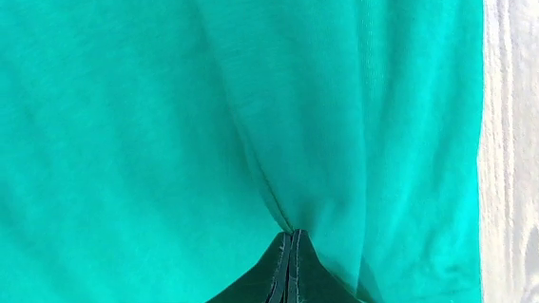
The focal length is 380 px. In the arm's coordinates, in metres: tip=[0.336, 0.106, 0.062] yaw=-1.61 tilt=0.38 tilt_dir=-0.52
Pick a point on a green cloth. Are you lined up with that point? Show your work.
Green cloth: pixel (200, 106)
Spot straight below the gripper: (281, 192)
Gap right in the image ~ -0.032 m
Gap up in the image ~ 0.043 m
Image right, in the arm's axes = (cos(yaw), sin(yaw)) = (cos(-1.61), sin(-1.61)) = (-0.039, -0.999)
Image up, in the arm's axes = (-sin(yaw), cos(yaw)) = (0.999, -0.039)
Move = gap right * image right + gap up * image up = -0.032 * (-0.039, -0.999) + 0.043 * (0.999, -0.039) = (0.044, 0.030) m
New position = tip + move = (0.336, 0.106) + (0.044, 0.030) = (0.380, 0.136) m
Length of the move = sqrt(0.044**2 + 0.030**2) = 0.053 m
Lined up (within 0.02 m)? 0.053 >= 0.02, so no
